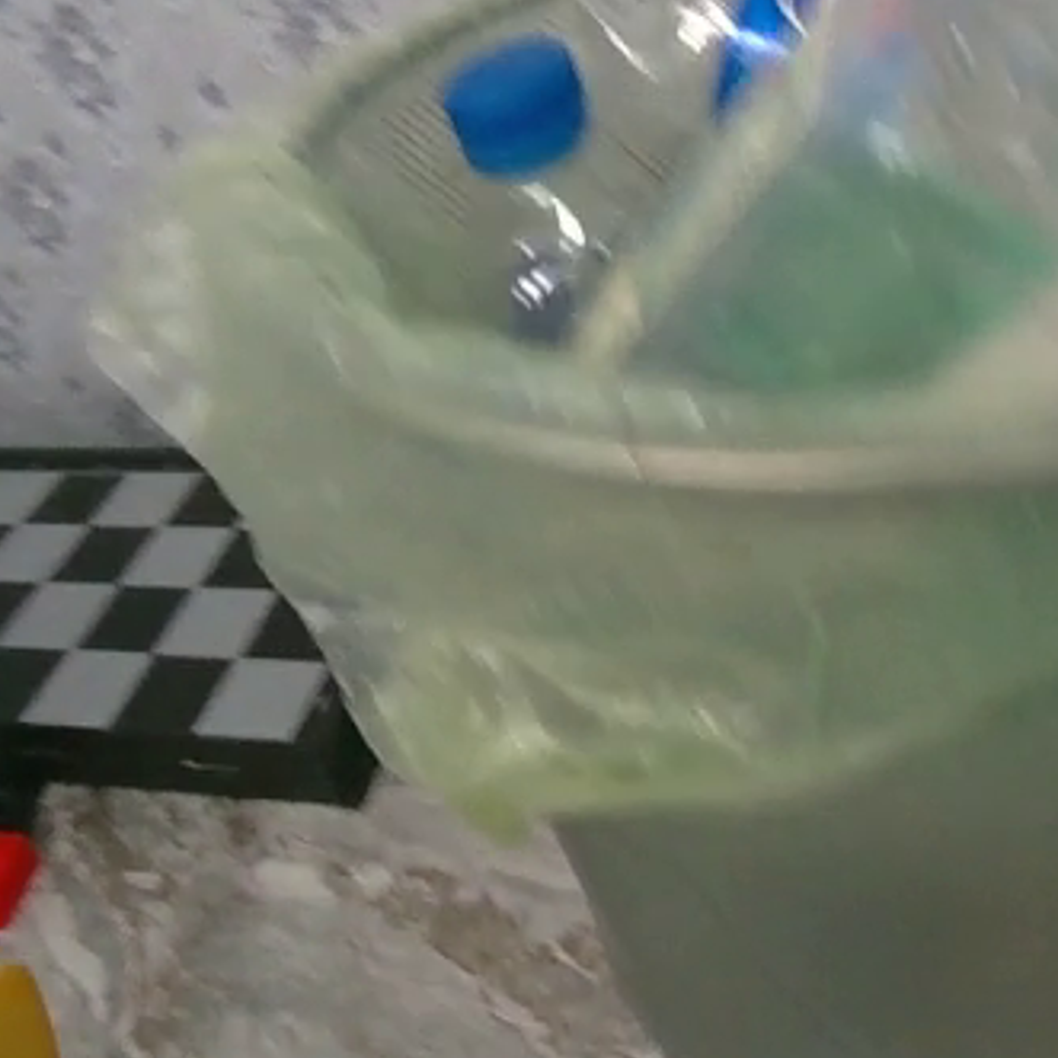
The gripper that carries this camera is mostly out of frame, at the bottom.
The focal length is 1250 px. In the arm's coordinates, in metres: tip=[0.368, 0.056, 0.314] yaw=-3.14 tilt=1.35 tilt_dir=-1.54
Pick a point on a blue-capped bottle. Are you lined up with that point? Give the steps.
Blue-capped bottle: at (509, 97)
Spot straight below the gripper: below the image
Error right in the image ≈ -0.033 m
Error up in the image ≈ 0.236 m
Image right, in the arm's axes = (cos(yaw), sin(yaw)) = (cos(-3.14), sin(-3.14)) = (-1.000, -0.002)
Image up, in the arm's axes = (-sin(yaw), cos(yaw)) = (0.002, -1.000)
Move = error right * image right + error up * image up = -0.033 * (-1.000, -0.002) + 0.236 * (0.002, -1.000) = (0.033, -0.236) m
New position = tip + move = (0.368, 0.056) + (0.033, -0.236) = (0.401, -0.180) m
Distance to move = sqrt(0.033^2 + (-0.236)^2) = 0.238 m
Lined up (within 0.02 m)? 0.238 >= 0.02, so no
